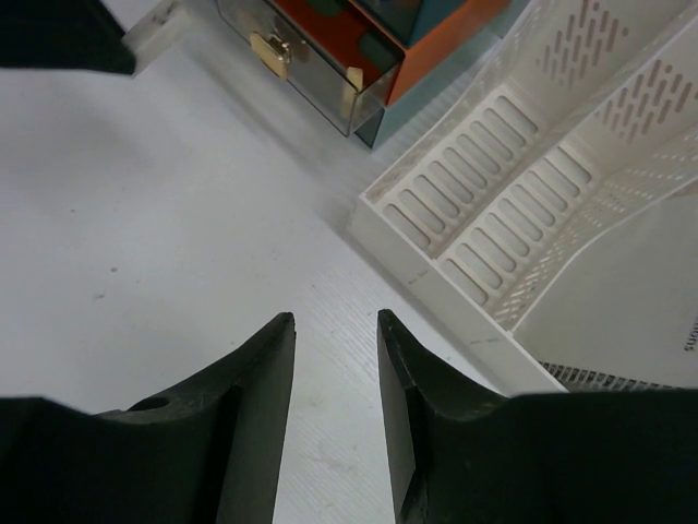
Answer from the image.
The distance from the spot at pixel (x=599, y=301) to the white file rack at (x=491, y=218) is 132 millimetres.
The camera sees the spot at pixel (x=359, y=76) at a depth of 348 millimetres.
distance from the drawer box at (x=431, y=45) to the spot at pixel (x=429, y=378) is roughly 316 millimetres
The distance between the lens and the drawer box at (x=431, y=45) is 332 millimetres.
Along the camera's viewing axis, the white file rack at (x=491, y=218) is 446 millimetres out.
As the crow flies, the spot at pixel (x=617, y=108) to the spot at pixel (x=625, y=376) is 261 millimetres.
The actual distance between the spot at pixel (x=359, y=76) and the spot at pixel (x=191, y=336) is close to 269 millimetres.
